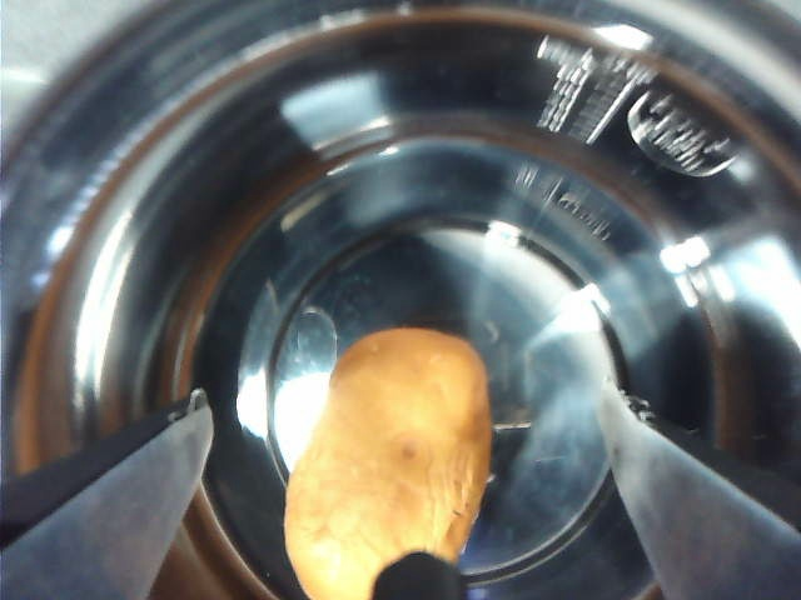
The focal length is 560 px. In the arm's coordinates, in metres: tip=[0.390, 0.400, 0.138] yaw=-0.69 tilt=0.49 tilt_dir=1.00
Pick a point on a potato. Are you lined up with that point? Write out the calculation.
Potato: at (394, 464)
Going straight down, the gripper lands at: (412, 403)
Error right in the picture: about -0.004 m
Error up in the picture: about -0.015 m
Picture right, in the arm's axes = (cos(yaw), sin(yaw)) = (cos(-0.69), sin(-0.69)) = (0.771, -0.637)
Picture up, in the arm's axes = (-sin(yaw), cos(yaw)) = (0.637, 0.771)
Move = error right * picture right + error up * picture up = -0.004 * (0.771, -0.637) + (-0.015) * (0.637, 0.771) = (-0.013, -0.009) m
Target = tip + move = (0.390, 0.400) + (-0.013, -0.009) = (0.377, 0.391) m
Distance to move = sqrt((-0.013)^2 + (-0.009)^2) = 0.016 m
Lined up (within 0.02 m)? 0.016 < 0.02, so yes
